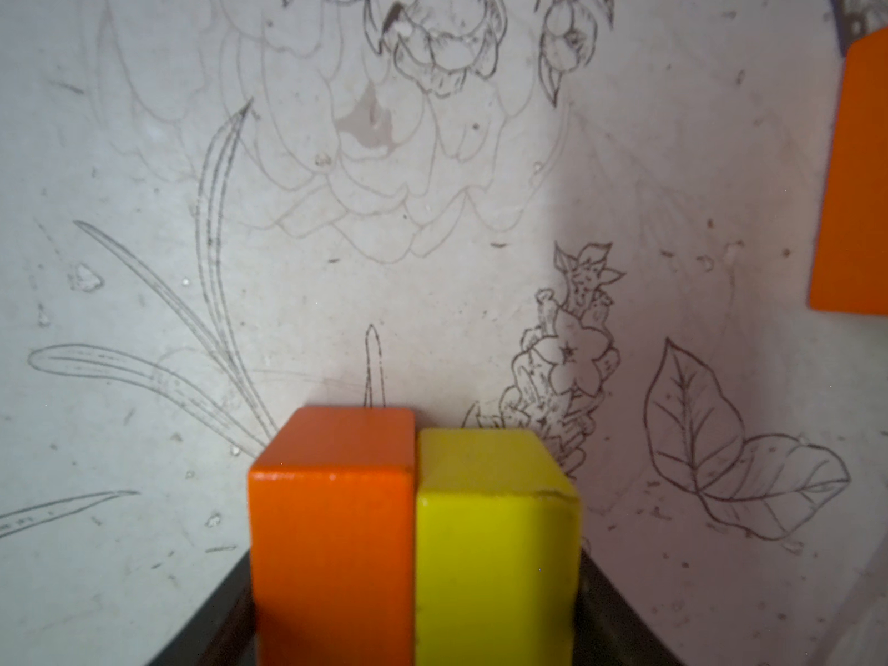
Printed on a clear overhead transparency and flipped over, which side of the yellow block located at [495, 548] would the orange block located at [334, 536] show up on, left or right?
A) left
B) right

B) right

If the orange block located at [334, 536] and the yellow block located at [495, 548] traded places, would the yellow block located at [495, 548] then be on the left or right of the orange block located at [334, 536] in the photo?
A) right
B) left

B) left

